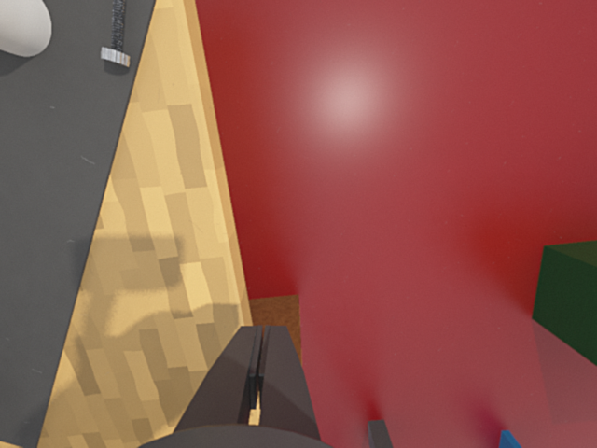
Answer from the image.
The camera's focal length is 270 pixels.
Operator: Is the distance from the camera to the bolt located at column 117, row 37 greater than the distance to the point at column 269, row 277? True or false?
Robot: False.
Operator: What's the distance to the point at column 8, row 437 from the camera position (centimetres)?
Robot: 21.7 centimeters.
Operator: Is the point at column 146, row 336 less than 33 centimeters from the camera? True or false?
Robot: True.
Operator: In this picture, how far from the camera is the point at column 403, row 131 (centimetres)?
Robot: 92.6 centimeters.
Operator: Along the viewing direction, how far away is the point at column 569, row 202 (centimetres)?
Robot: 101.0 centimeters.
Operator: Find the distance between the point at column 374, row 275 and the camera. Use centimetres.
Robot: 108.0 centimeters.
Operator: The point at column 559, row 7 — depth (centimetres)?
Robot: 83.2 centimeters.
